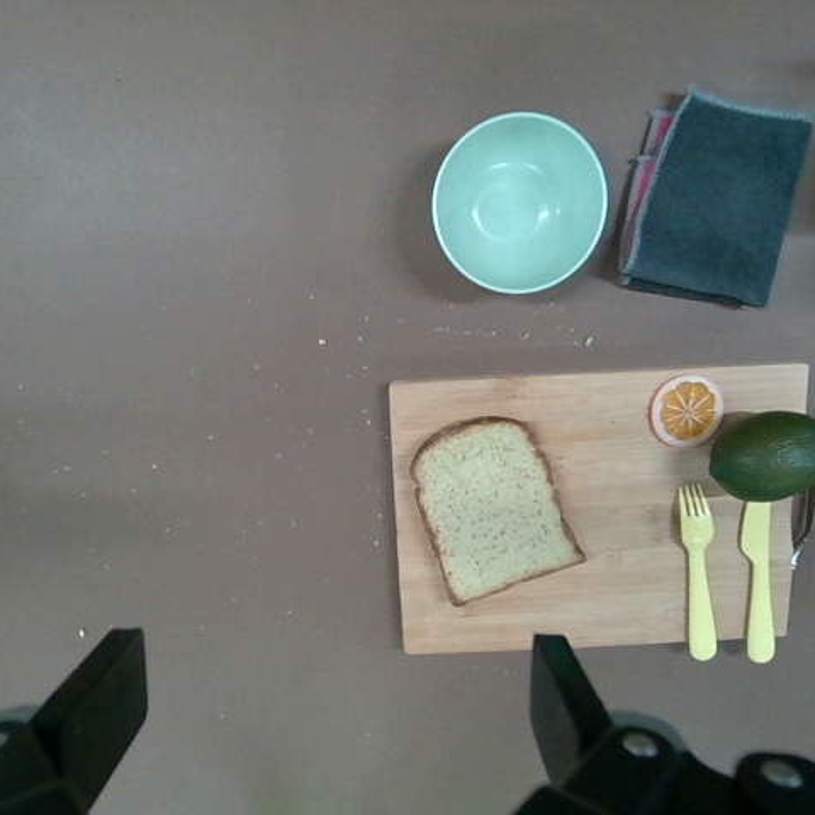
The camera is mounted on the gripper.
Q1. Please say which way the cutting board at column 618, row 476 must be moved horizontally for it to be centred in this photo.
A1. left

Q2. Would moving the gripper ahead by 600 mm carry its fingertips past the cutting board at column 618, row 476?
A2. yep

Q3. Do the gripper's fingertips sit more than 170 mm away from the blue bowl at column 522, row 185, measured in a straight line?
A3. yep

Q4. Consider the avocado. Is the blue bowl at column 522, row 185 to its right or its left in the image?
A4. left

Q5. with the avocado as reference, is the blue bowl at column 522, row 185 up or down in the image
A5. up

